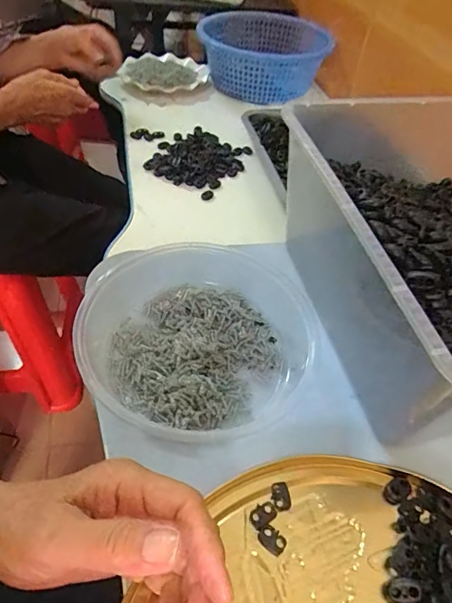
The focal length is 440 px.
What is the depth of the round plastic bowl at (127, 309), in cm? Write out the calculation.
Endpoints: (73, 343), (314, 343)
Real size ≈ 20.7 cm
Apparent size = 314 - 73 = 241 px
Distance from the camera = focal length * real size / apparent size = 440 * 20.7 / 241 = 37.8 cm
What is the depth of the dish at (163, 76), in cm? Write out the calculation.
Endpoints: (117, 73), (209, 73)
Real size ≈ 19.8 cm
Apparent size = 209 - 117 = 92 px
Distance from the camera = focal length * real size / apparent size = 440 * 19.8 / 92 = 94.7 cm
